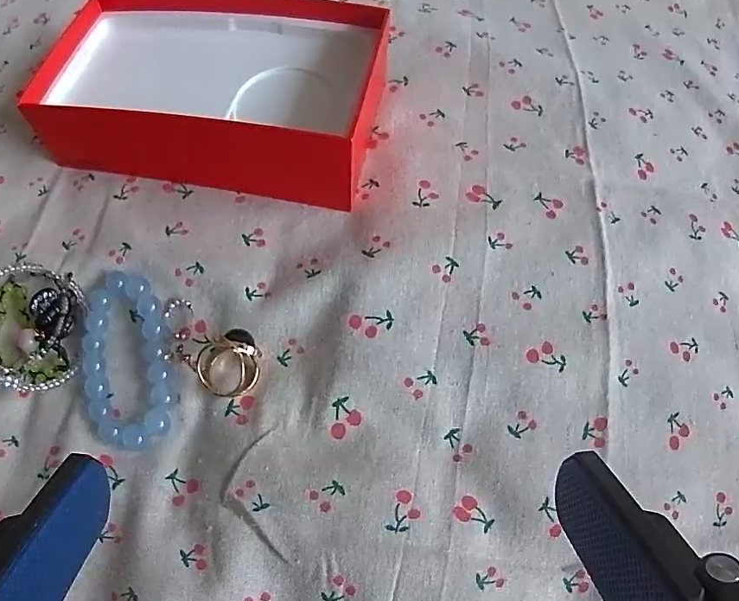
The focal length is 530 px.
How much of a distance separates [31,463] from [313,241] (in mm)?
170

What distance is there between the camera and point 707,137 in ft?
0.94

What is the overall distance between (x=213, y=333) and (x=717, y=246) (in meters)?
0.27

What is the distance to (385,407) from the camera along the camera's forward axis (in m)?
0.22

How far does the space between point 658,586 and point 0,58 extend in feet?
1.50

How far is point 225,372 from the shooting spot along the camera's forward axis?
0.23 m

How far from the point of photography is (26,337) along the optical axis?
21.0 centimetres

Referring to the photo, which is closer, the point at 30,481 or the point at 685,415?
the point at 30,481

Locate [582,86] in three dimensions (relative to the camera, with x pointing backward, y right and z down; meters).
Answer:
(-0.293, 0.134, -0.132)

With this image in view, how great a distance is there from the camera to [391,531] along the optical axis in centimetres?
19.2

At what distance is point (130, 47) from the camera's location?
10.10 inches

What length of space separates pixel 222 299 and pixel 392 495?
0.12 metres

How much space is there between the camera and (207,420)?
0.22 metres

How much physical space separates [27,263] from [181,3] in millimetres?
167

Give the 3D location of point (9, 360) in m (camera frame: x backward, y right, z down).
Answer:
(-0.218, -0.177, 0.029)

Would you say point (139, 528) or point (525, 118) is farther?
point (525, 118)

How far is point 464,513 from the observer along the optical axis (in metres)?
0.20

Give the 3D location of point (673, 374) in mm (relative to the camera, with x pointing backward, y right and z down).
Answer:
(-224, 147, 35)

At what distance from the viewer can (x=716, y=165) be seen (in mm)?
276

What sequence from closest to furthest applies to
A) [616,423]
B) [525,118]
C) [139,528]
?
[139,528] < [616,423] < [525,118]

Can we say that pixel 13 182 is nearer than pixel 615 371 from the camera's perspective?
No

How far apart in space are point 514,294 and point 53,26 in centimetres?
36.6

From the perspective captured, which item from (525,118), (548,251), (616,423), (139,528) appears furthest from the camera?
(525,118)
